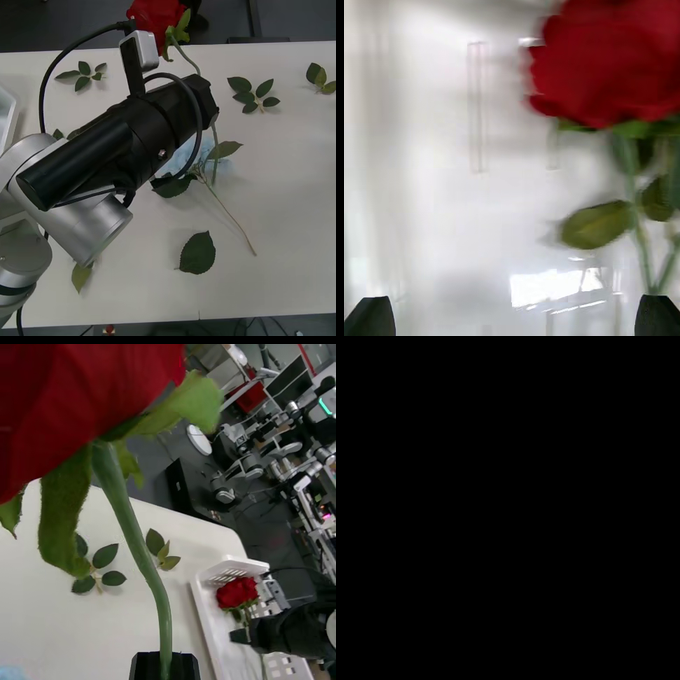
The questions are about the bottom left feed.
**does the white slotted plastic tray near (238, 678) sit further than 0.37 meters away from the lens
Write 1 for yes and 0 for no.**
1

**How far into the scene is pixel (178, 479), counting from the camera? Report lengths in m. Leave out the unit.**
2.441

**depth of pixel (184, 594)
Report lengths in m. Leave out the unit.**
0.643

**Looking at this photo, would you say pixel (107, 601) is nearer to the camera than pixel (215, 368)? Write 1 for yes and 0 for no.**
1

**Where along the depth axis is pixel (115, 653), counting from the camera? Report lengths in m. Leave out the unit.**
0.437

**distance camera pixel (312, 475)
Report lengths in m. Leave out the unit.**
1.961

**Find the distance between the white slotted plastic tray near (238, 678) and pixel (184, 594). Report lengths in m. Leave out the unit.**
0.228

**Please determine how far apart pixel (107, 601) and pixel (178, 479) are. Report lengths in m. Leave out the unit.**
2.023

